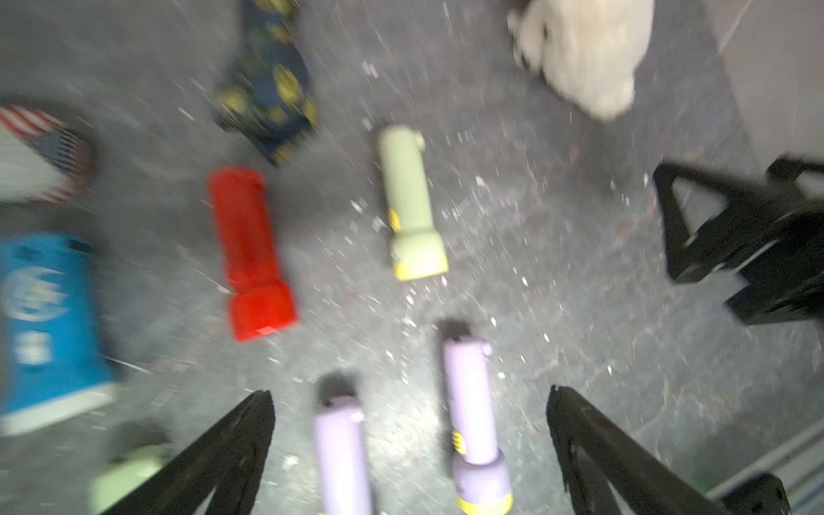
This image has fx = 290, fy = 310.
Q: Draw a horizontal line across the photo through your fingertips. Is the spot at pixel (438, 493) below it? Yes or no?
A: yes
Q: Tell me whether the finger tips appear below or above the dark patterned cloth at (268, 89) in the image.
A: below
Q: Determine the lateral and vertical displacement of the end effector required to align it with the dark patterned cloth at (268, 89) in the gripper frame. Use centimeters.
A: left: 10.9 cm, up: 8.8 cm
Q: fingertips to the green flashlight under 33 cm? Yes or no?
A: yes
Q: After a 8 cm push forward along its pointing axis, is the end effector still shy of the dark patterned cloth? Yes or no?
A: yes
